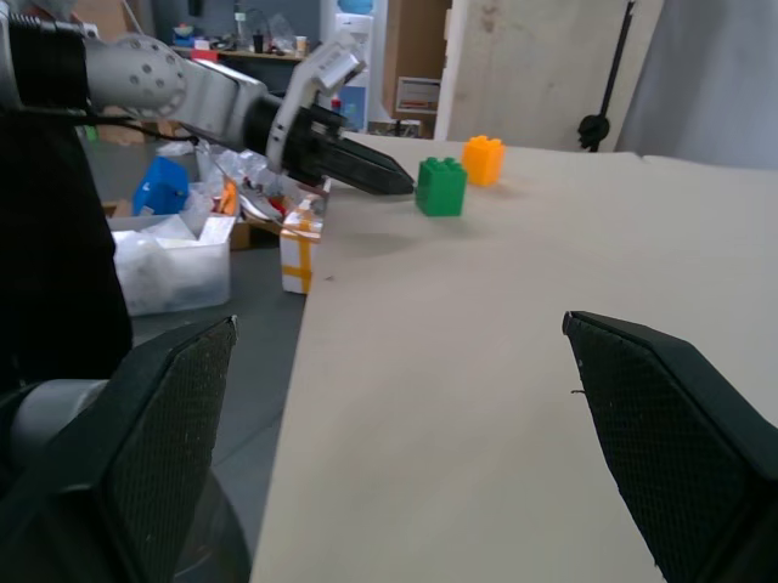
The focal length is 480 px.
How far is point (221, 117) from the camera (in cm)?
38.0
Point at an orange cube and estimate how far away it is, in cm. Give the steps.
Pixel: (481, 158)
Opposite edges: (477, 185), (487, 137)
Size in the image = sqrt((487 - 477)^2 + (185 - 137)^2) = 49 px
Actual size ≈ 4.8 cm
Distance from the camera = focal length * actual size / size in the image = 480 * 4.8 / 49 = 47.0 cm
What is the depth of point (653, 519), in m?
0.073
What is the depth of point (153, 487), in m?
0.064
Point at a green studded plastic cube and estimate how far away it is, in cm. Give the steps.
Pixel: (441, 187)
Opposite edges: (441, 160), (441, 215)
Size in the image = 215 - 160 = 55 px
Actual size ≈ 4.6 cm
Distance from the camera = focal length * actual size / size in the image = 480 * 4.6 / 55 = 40.1 cm
